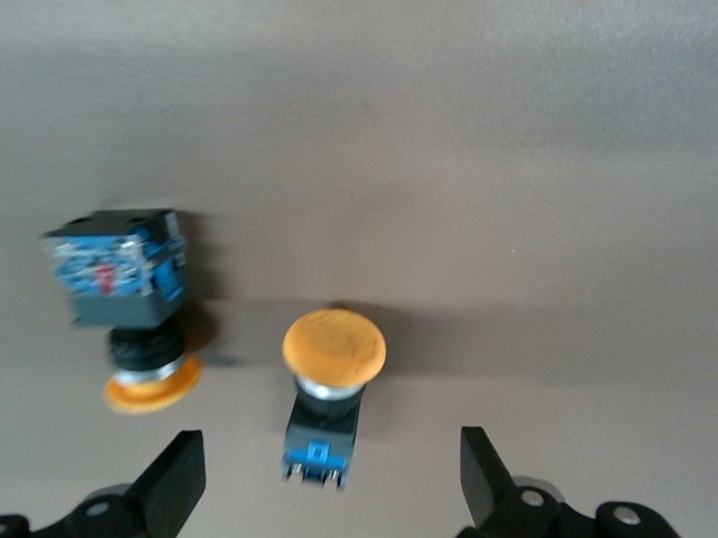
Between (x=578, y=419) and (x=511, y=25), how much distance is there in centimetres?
17.2

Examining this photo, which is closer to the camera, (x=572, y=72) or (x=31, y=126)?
(x=572, y=72)

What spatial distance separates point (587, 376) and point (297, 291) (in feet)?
0.438

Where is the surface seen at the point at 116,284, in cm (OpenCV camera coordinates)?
(-9.1, 0.4, 15.9)

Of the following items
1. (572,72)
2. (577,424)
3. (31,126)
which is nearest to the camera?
(572,72)

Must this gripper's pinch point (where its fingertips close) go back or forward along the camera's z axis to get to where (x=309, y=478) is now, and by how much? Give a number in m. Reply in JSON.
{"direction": "forward", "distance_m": 0.028}

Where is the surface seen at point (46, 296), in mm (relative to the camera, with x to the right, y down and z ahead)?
(-145, 10, 198)

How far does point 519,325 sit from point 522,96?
0.299ft

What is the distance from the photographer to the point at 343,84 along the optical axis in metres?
0.146

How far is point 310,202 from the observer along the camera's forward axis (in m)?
0.167

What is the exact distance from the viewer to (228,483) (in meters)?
0.247

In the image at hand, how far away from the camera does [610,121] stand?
14.4cm

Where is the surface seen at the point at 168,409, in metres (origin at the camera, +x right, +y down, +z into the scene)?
(-0.100, 0.070, 0.224)

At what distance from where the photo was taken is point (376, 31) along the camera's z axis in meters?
0.138

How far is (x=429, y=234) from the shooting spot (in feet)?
0.552

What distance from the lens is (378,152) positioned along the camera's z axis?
6.13 inches

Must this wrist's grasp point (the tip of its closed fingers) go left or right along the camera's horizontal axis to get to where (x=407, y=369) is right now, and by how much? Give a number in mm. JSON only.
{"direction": "right", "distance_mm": 31}

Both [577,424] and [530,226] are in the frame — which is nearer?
[530,226]

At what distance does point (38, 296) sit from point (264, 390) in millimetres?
112

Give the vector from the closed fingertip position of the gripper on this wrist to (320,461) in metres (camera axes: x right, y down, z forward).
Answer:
(-0.008, 0.018, 0.021)

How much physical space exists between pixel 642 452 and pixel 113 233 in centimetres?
25.3

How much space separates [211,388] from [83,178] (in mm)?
111

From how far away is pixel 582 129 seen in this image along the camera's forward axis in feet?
0.480

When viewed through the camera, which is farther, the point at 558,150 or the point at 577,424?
the point at 577,424

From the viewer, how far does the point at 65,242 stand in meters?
0.153

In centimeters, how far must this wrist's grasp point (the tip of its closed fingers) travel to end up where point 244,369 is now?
6.6

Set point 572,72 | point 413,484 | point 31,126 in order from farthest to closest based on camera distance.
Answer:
1. point 413,484
2. point 31,126
3. point 572,72
